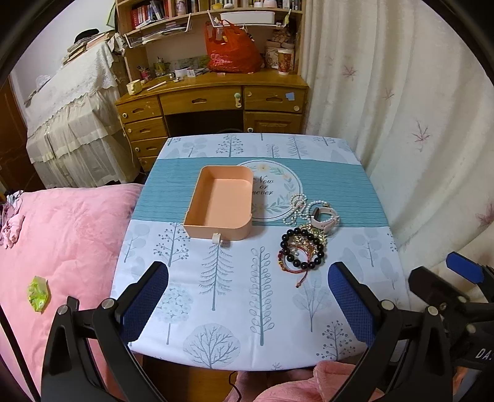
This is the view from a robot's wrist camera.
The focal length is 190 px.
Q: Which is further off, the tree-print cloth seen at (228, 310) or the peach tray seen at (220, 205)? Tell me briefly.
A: The peach tray lies farther out.
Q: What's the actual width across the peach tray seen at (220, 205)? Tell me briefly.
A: 13.7 cm, roughly.
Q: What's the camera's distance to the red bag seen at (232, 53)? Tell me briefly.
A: About 79.1 cm from the camera.
